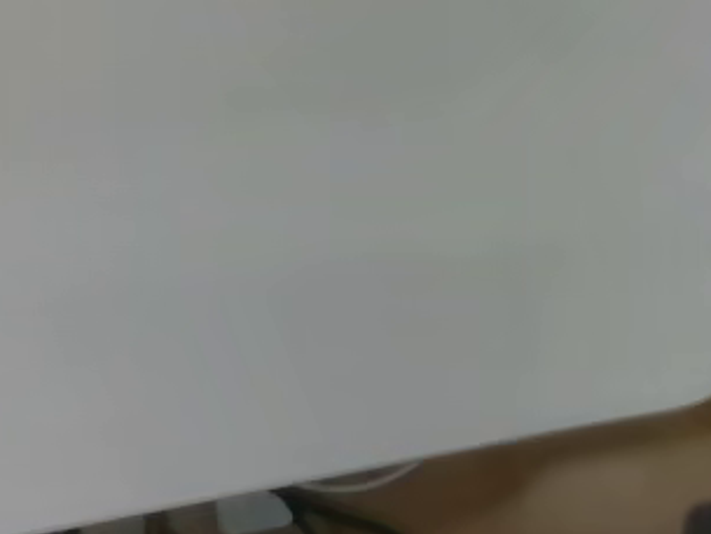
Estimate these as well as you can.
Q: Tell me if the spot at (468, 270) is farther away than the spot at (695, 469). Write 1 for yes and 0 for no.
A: 0
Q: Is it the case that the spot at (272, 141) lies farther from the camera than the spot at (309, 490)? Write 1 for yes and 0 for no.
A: 0
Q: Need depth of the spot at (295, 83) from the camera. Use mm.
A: 442
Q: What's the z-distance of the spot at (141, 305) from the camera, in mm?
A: 434
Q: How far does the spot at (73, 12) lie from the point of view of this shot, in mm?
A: 452
